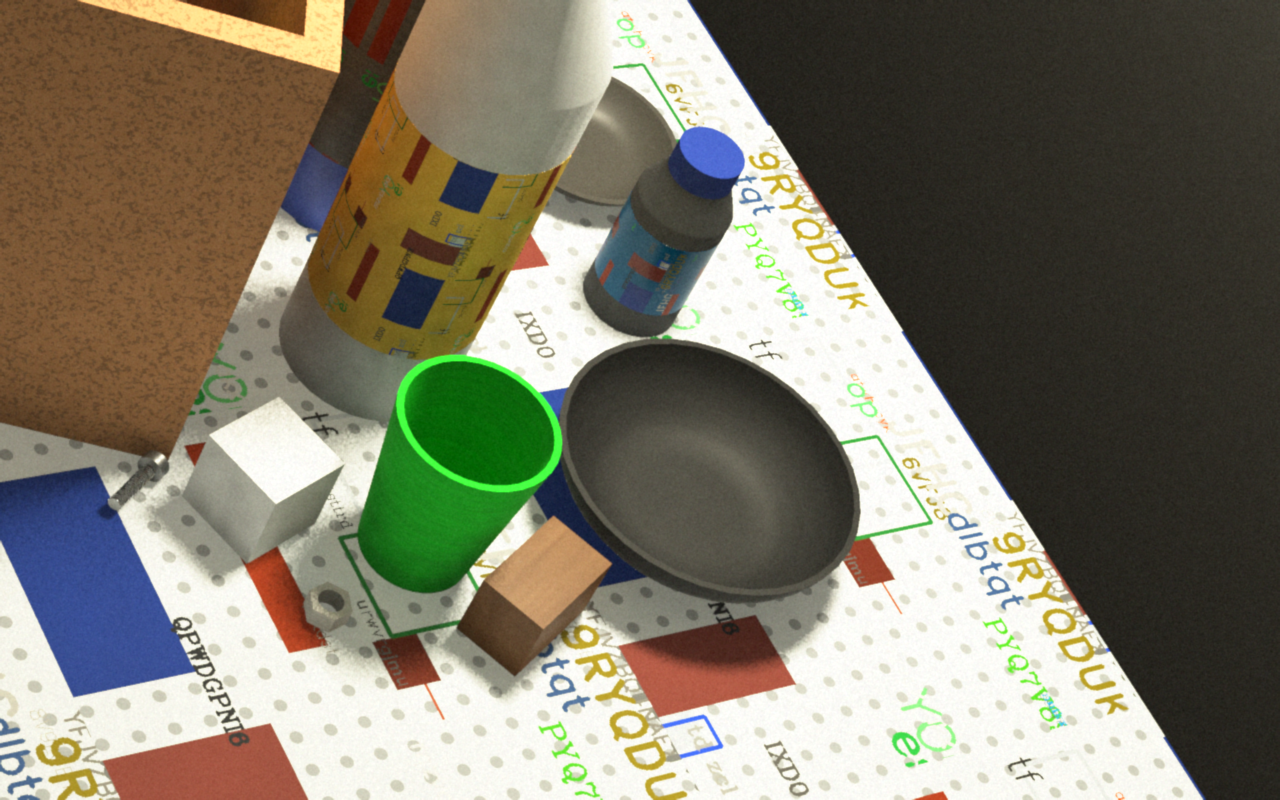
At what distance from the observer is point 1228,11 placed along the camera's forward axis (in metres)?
1.67

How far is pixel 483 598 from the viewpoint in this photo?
50.88 inches

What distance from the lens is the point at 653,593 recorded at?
4.465 ft

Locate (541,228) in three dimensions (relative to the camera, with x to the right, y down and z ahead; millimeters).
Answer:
(-44, -76, 1477)

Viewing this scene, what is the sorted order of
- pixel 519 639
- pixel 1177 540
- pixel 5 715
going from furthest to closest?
pixel 1177 540 → pixel 519 639 → pixel 5 715

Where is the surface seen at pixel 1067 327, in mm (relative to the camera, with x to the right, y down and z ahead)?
(231, -39, 1803)

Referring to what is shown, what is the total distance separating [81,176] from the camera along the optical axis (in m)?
1.19

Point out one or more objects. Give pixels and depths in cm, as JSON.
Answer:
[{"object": "nut", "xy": [332, 599], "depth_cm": 129.0}, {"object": "block", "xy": [533, 595], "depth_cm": 129.2}]

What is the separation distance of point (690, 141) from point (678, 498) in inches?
5.92

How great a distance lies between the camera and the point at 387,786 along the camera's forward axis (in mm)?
1247

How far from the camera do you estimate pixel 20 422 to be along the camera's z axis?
128.9 cm

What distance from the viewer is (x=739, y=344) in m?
1.48

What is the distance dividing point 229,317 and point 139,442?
8.1cm

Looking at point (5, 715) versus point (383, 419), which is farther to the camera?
point (383, 419)

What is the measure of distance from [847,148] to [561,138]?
0.69m

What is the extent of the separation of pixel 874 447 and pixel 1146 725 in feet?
0.56

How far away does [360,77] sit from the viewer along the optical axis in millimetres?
1362

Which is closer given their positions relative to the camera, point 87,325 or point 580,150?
point 87,325
